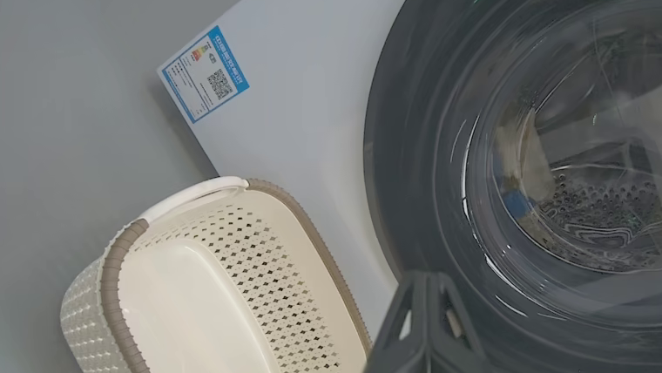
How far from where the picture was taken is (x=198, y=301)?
47.1 centimetres

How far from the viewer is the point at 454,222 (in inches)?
14.64

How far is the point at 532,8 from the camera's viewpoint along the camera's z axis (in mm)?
288

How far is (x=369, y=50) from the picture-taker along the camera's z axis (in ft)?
1.172

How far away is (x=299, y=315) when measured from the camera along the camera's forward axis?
483mm

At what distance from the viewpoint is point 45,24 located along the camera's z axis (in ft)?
1.486

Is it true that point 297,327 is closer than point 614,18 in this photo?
No

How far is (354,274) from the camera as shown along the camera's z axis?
480 millimetres

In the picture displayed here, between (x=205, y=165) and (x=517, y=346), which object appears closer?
(x=517, y=346)

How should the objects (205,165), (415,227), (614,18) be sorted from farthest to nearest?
1. (205,165)
2. (415,227)
3. (614,18)

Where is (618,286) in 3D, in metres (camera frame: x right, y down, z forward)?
(0.265, 0.093, 0.345)

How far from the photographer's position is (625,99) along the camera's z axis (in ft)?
0.982

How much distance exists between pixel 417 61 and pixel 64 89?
1.100 ft

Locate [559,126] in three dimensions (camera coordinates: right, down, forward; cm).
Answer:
(19.1, -5.1, 33.1)

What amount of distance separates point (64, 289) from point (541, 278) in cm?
42.3

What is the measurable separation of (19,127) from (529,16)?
42.6cm

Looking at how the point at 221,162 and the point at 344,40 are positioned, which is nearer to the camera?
the point at 344,40

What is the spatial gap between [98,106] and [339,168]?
243mm

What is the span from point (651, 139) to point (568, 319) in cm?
18.0

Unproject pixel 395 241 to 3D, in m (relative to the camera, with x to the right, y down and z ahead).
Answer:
(0.061, 0.053, 0.397)

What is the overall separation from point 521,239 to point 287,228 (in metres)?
0.235

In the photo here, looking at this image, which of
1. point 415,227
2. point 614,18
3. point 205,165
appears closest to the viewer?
point 614,18

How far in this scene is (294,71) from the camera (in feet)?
1.321
